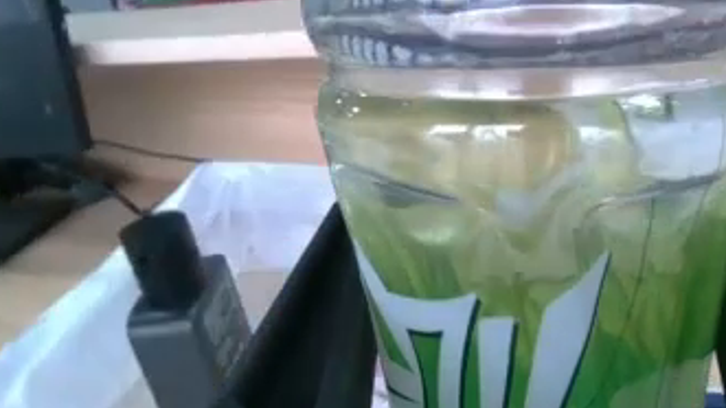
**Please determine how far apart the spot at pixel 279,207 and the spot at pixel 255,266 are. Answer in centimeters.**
About 4.3 centimeters, straight-line.

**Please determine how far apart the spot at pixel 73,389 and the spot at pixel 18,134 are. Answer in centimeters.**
About 32.8 centimeters, straight-line.

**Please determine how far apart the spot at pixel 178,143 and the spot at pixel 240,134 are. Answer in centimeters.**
About 9.1 centimeters, straight-line.

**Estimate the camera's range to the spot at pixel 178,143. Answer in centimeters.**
Roughly 83.3 centimeters from the viewpoint.

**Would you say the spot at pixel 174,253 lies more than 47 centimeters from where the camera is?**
no

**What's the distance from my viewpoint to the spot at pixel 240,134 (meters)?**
The spot at pixel 240,134 sits about 0.780 meters away.

